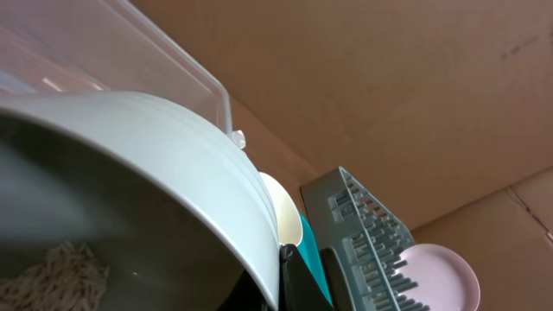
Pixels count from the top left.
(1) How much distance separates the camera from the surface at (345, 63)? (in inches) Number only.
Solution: 24.7
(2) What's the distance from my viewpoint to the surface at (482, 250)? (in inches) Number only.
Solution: 40.3
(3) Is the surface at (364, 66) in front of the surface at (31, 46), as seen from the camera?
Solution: No.
